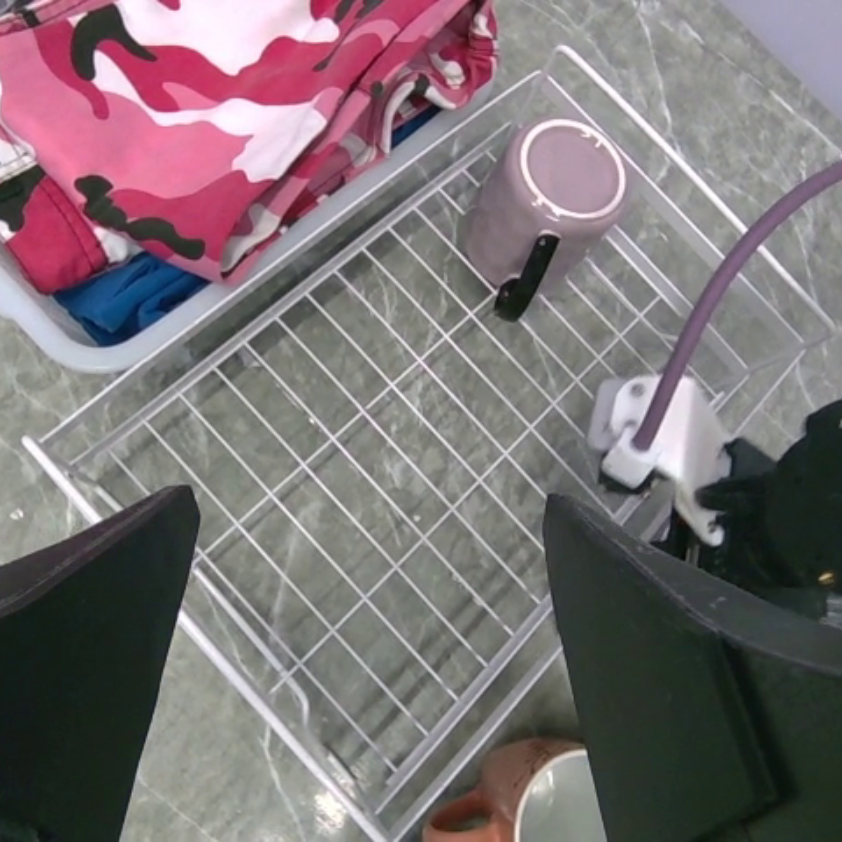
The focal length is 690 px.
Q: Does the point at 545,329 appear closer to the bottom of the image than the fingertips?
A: no
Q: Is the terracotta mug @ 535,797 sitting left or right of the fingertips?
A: right
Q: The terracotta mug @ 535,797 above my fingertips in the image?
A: no
